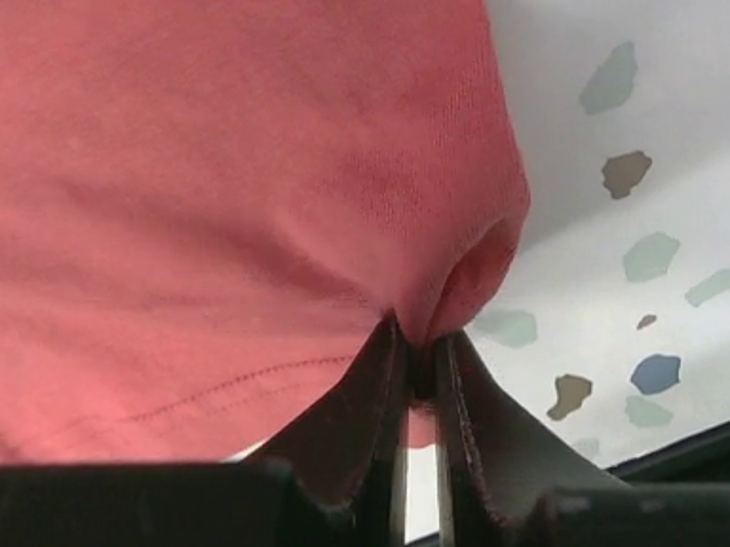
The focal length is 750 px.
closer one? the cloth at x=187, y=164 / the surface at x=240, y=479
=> the surface at x=240, y=479
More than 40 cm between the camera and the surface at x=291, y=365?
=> no
